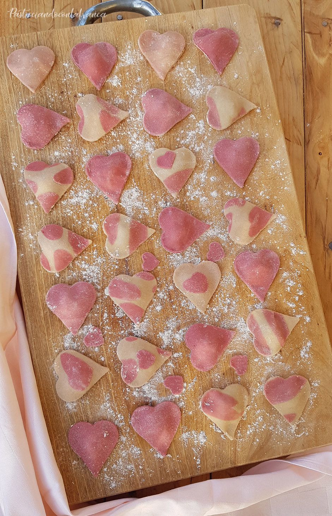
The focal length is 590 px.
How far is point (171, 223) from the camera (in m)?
0.693
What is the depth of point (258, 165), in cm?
70.9
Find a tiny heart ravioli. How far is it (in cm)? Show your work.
Position in the image: (157, 424)
Opposite edges: (149, 405), (166, 454)
Size in pixels = sqrt((166 - 149)^2 + (454 - 405)^2) = 52 px
True size: about 6.0 cm
Distance = focal length * true size / size in pixels = 590 * 6.0 / 52 = 68.1 cm
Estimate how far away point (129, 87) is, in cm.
70.9
